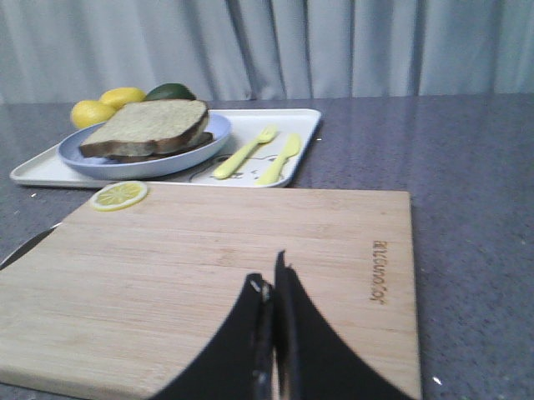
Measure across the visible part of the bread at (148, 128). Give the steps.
True span ≈ 14.5 cm
Edges: (92, 133), (206, 123)
Span in the image = √((206 − 92)² + (133 − 123)²) = 114 px
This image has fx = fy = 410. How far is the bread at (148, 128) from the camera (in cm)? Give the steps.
Depth = focal length × true span ÷ span in the image = 410 × 14.5 ÷ 114 = 52.1 cm
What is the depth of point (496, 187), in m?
0.409
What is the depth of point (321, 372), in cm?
6.8
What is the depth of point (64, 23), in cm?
80.8
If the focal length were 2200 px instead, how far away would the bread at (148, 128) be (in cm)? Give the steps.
Depth = focal length × true span ÷ span in the image = 2200 × 14.5 ÷ 114 = 279.8 cm
